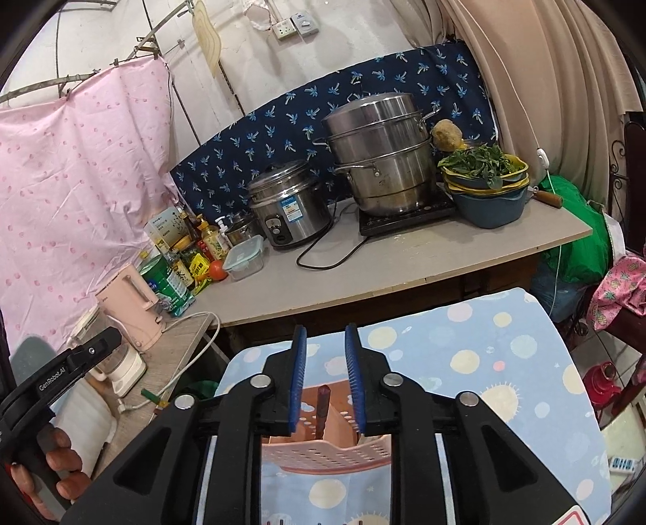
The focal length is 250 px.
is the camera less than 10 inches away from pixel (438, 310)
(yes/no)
No.
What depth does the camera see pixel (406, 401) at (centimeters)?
About 6.4 centimeters from the camera.
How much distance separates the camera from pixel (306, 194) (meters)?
Estimated at 0.779 meters.
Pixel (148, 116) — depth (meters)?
That's 0.786 meters.
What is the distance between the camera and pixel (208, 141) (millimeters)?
Close to 923 millimeters.
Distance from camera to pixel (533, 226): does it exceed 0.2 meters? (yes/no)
Yes.
